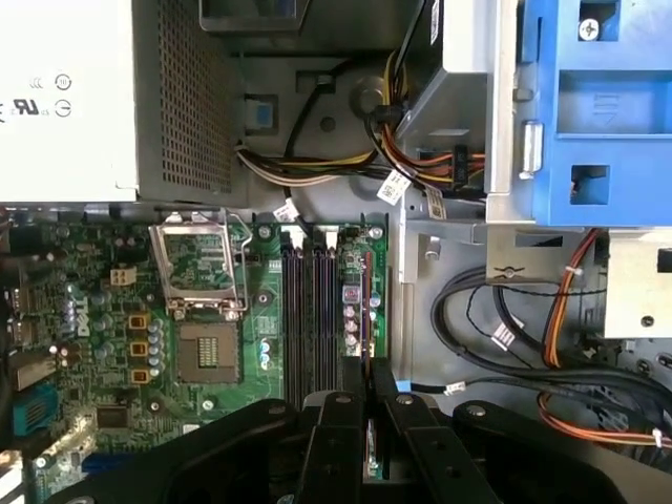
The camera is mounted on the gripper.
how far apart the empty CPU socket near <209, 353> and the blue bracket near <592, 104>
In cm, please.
25 centimetres

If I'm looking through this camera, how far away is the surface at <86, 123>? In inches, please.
5 inches

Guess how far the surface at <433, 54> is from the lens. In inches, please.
5 inches

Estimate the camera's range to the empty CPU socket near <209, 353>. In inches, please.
11 inches

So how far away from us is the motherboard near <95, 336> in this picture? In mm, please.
275 millimetres

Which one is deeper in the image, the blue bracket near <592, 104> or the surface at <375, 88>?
the surface at <375, 88>

